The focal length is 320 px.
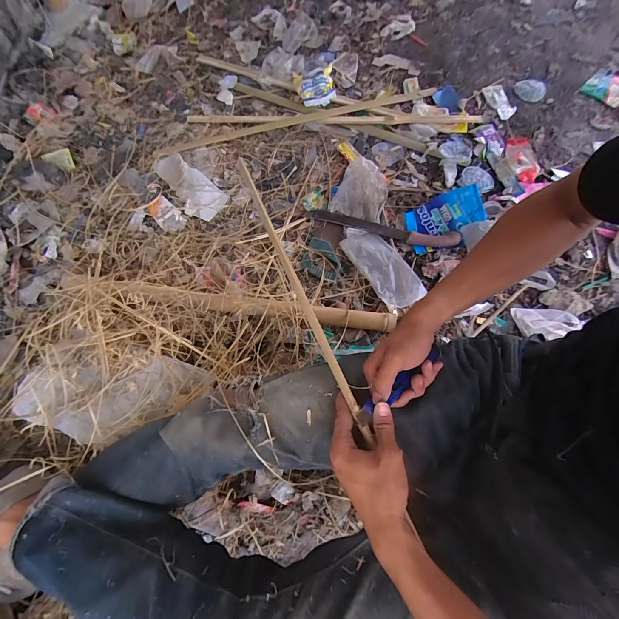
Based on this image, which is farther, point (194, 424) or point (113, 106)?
point (113, 106)

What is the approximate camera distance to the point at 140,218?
0.861 meters

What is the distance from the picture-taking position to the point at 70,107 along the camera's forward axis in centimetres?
106.2

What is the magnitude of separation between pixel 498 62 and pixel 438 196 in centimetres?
55.4

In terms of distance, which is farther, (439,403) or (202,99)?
(202,99)

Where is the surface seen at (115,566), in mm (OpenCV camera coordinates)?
(-259, 344, 424)

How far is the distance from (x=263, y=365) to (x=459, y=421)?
0.421m

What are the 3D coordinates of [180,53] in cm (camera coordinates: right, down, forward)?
(-45.2, -89.5, 110.6)

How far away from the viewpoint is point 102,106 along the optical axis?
1070 millimetres

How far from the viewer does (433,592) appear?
278 mm

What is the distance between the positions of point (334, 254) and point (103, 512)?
684 mm

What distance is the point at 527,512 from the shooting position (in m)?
0.311

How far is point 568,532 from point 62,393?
78.4 cm

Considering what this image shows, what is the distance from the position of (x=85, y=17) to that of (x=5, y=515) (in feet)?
5.312

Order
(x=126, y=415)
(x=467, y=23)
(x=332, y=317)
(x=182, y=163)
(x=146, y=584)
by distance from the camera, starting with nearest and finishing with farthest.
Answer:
(x=146, y=584)
(x=126, y=415)
(x=332, y=317)
(x=182, y=163)
(x=467, y=23)

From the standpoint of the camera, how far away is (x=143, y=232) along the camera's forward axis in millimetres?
852

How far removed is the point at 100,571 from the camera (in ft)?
1.389

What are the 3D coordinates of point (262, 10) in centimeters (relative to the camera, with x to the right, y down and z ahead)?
(-17.0, -108.1, 114.4)

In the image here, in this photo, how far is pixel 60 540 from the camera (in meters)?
0.456

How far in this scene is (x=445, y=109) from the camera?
936mm

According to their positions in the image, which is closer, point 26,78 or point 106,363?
point 106,363

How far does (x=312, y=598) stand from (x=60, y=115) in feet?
4.753

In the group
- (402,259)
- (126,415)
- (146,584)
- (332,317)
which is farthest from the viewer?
(402,259)
